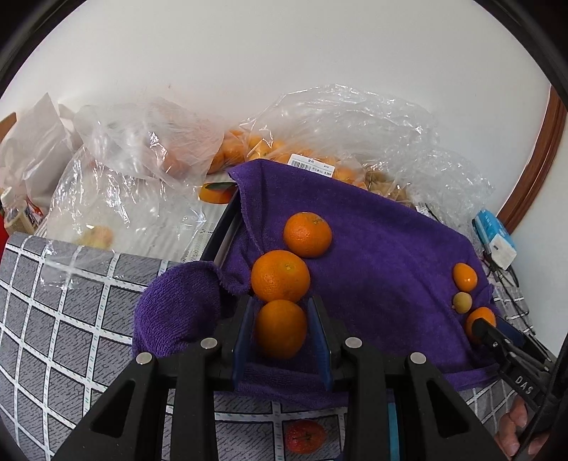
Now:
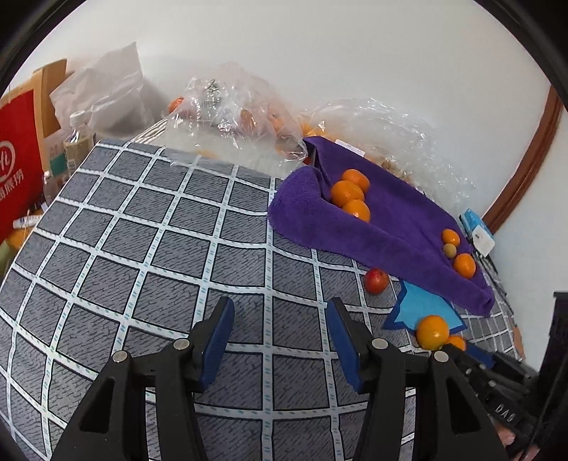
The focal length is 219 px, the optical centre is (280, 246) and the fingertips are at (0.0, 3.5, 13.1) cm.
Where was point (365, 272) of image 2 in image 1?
[293, 419]
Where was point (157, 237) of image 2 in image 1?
[46, 375]
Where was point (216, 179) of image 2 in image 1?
[91, 286]
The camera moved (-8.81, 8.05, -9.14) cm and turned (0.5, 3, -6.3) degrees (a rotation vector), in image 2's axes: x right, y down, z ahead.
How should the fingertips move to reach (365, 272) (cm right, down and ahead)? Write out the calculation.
Same point in image 1: (293, 419)
Lens distortion: too large to triangulate
Depth by eye: about 19.5 cm
Right of the camera: about 8.0 cm
Down from the camera: about 2.4 cm
From the fingertips = (right, down, depth) - fingertips = (8.0, 2.4, 19.5) - (0.0, 3.5, 13.1) = (8.0, -1.1, 6.4) cm
Would closing now pinch that exact spot? no
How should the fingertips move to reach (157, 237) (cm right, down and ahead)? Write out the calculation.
Same point in image 1: (46, 375)
Lens distortion: too large to triangulate
Depth by eye: about 14.2 cm
Right of the camera: about -9.0 cm
Down from the camera: about -0.7 cm
From the fingertips = (right, down, depth) - fingertips = (-9.0, -0.7, 14.2) - (0.0, 3.5, 13.1) = (-9.0, -4.2, 1.1) cm
Would closing now pinch that exact spot? no
